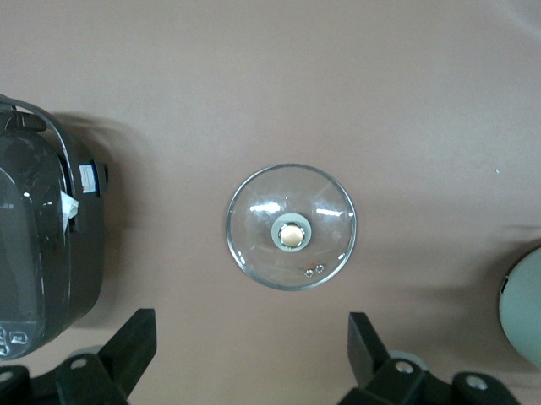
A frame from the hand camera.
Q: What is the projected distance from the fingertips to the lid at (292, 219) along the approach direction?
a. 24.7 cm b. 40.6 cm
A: b. 40.6 cm
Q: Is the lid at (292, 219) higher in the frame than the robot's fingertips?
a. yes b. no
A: a. yes
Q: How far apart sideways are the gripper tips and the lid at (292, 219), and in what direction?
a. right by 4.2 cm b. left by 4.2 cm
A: a. right by 4.2 cm
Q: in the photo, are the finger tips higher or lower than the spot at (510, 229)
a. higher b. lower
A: b. lower
